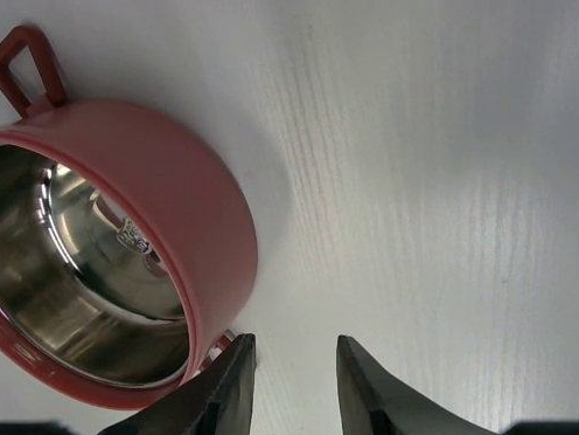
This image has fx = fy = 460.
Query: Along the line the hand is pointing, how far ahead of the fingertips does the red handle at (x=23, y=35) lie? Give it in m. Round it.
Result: 0.15 metres
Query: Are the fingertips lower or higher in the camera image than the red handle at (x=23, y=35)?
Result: lower
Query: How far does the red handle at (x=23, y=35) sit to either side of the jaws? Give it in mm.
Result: left by 127 millimetres
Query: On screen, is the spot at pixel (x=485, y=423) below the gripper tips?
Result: yes
